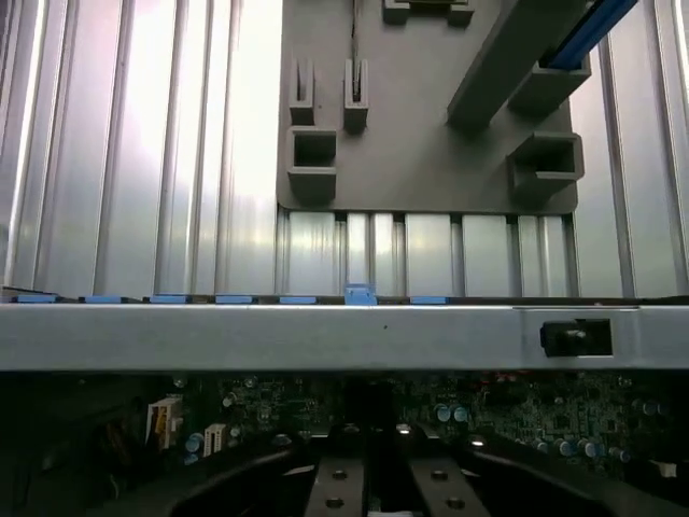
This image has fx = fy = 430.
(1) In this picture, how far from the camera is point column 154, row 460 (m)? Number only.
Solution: 0.201
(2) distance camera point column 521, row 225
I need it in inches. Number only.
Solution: 11.8
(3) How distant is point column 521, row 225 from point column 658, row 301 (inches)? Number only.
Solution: 3.7
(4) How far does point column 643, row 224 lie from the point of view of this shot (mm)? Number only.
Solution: 301
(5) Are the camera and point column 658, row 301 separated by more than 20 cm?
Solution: Yes.
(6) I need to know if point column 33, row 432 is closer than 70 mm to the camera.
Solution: No.
